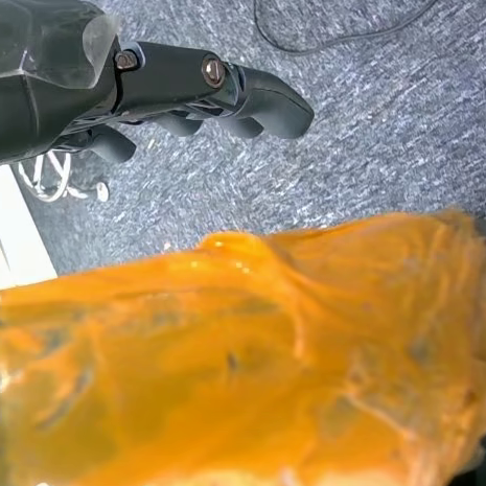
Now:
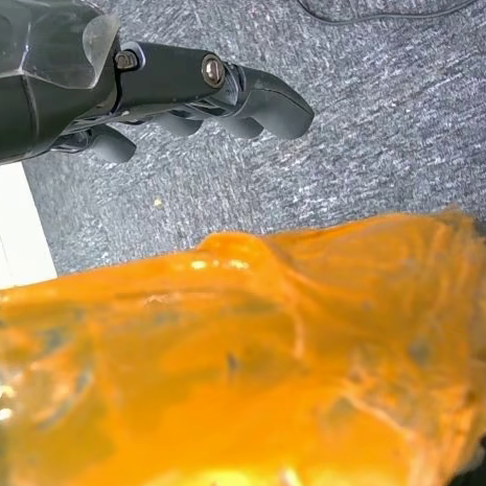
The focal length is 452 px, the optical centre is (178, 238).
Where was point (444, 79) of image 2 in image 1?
[411, 86]
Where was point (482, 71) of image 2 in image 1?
[444, 73]
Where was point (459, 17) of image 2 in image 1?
[412, 29]
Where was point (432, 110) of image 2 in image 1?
[406, 115]
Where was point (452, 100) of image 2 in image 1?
[422, 104]
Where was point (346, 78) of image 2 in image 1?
[322, 100]
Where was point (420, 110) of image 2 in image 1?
[395, 117]
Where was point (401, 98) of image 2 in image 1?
[376, 110]
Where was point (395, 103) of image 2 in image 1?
[371, 115]
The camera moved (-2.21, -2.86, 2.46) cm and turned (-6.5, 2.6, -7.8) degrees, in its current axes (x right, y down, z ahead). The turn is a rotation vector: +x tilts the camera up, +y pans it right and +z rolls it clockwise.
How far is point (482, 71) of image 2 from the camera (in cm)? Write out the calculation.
Same point in image 1: (444, 73)
Lens distortion: small
Without the rotation = (444, 73) rotated by (6.5, -2.6, 7.8) degrees = (452, 56)
Parallax in x = 452 − 482 = -30 px
Pixels from centre = 452 − 178 = 274 px
Depth = (focal length × move right − pixels from centre × move ahead) ÷ parallax = (452 × (-2.21) − 274 × 2.46) ÷ (-30) = (-998.92 − 674.04) ÷ (-30) = -1672.96 ÷ (-30) = 55.8 cm
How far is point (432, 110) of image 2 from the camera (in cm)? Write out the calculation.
Same point in image 1: (406, 115)
Lens distortion: small
Without the rotation = (406, 115) rotated by (6.5, -2.6, 7.8) degrees = (406, 93)
Parallax in x = 406 − 432 = -26 px
Pixels from centre = 406 − 178 = 228 px
Depth = (focal length × move right − pixels from centre × move ahead) ÷ parallax = (452 × (-2.21) − 228 × 2.46) ÷ (-26) = (-998.92 − 560.88) ÷ (-26) = -1559.8 ÷ (-26) = 60.0 cm
